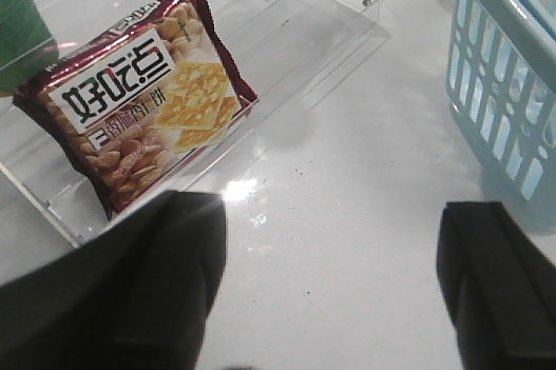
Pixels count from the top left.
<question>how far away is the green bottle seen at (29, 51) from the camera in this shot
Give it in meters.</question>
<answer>0.339 meters</answer>
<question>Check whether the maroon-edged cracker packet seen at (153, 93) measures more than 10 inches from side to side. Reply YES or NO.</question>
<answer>NO</answer>
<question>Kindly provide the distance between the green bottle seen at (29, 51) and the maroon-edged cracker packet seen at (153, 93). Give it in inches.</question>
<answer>3.2 inches</answer>
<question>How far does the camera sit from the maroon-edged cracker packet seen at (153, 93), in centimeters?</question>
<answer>37.2 centimeters</answer>
